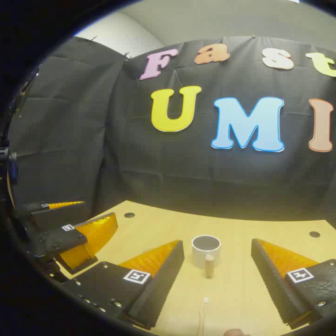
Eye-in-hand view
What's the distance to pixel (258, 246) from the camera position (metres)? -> 0.104 m
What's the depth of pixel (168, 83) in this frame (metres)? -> 0.817 m
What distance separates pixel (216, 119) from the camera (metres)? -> 0.685 m
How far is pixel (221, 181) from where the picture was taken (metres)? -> 0.689 m
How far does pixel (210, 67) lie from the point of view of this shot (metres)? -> 0.684 m
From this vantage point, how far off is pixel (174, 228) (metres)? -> 0.548 m
